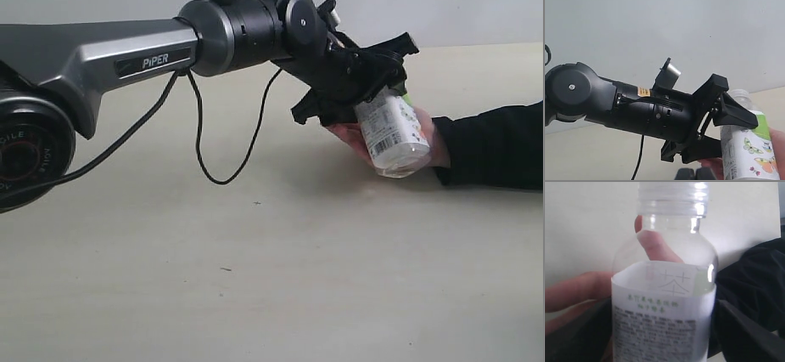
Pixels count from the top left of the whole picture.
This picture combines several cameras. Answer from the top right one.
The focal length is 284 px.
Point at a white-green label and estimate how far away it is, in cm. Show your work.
Position in the image: (750, 155)
Endpoints: (721, 150), (772, 145)
Size in the image = √((772 - 721)² + (150 - 145)²) = 51 px
Physical size ≈ 6.0 cm
Distance = focal length × physical size / size in the image = 284 × 6.0 / 51 = 33.4 cm
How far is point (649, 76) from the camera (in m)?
0.75
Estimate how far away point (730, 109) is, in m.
0.35
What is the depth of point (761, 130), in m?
0.36
